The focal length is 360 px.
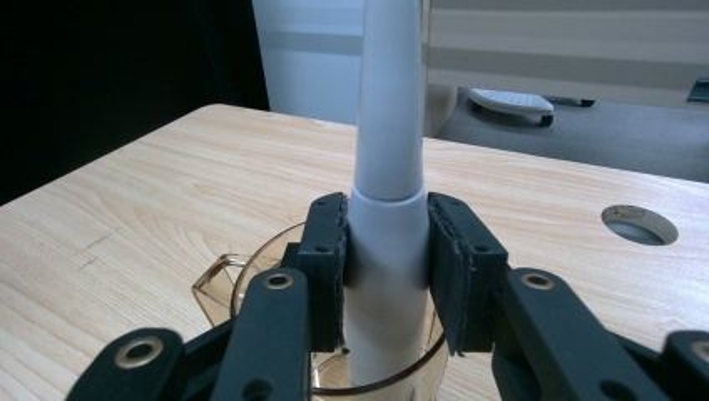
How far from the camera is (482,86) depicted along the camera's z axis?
4.068 ft

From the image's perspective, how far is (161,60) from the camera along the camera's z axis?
1229 millimetres

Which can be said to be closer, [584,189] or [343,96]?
[584,189]

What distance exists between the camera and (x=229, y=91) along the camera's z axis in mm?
1408

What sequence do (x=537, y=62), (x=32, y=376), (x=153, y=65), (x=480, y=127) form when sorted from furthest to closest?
(x=480, y=127)
(x=153, y=65)
(x=537, y=62)
(x=32, y=376)

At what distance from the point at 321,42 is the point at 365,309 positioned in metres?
1.456

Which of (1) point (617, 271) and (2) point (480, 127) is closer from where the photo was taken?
(1) point (617, 271)

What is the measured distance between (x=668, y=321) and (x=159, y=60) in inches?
56.20

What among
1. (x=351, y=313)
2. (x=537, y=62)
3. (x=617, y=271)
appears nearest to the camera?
(x=351, y=313)

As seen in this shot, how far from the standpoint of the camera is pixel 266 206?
13.13 inches

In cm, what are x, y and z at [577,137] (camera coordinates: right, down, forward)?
(93.5, -26.5, 149.9)

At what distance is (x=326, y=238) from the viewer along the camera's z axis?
82 mm

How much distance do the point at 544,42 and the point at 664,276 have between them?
3.472 ft

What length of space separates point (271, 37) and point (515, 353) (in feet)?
5.328

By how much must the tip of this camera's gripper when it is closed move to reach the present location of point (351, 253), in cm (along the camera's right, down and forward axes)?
(-0.9, 0.5, -1.9)

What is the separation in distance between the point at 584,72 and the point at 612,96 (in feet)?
0.363

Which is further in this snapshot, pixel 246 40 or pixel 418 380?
pixel 246 40

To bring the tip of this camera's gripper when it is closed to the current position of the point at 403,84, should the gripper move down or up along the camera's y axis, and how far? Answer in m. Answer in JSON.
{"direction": "up", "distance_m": 0.033}

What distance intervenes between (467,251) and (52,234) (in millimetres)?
380

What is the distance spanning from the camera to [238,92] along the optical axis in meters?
1.446

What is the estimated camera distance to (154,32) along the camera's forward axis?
3.899 feet

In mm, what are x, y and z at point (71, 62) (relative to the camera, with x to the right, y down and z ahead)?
(-795, -392, 1016)

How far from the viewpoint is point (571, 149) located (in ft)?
4.698

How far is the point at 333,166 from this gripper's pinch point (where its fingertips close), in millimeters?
274

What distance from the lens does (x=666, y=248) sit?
261mm

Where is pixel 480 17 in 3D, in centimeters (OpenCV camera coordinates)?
(39.8, -57.3, 112.3)

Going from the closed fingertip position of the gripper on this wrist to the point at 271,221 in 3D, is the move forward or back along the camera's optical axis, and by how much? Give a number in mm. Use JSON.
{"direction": "forward", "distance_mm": 203}
